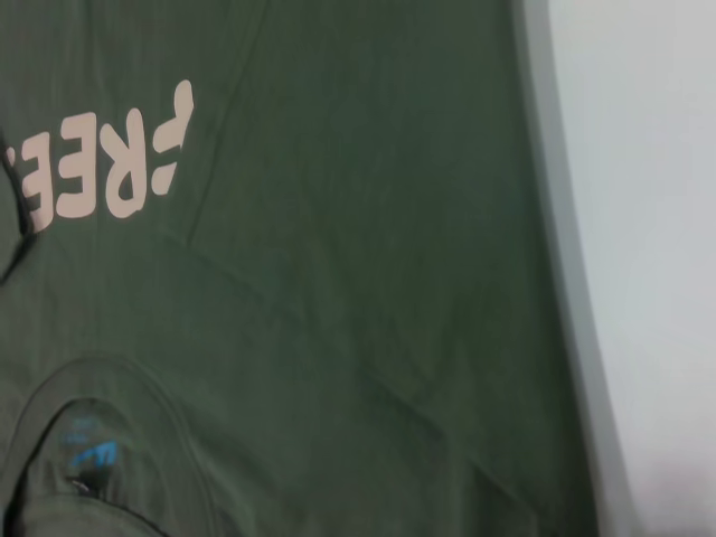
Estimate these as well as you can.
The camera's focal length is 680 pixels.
By my estimate, the shirt at (337, 281) is 0.247 m from the camera.
Seen from the camera, the point at (332, 468) lies at a depth of 0.243 m.
The picture puts the point at (83, 66) at a depth of 0.355 m.
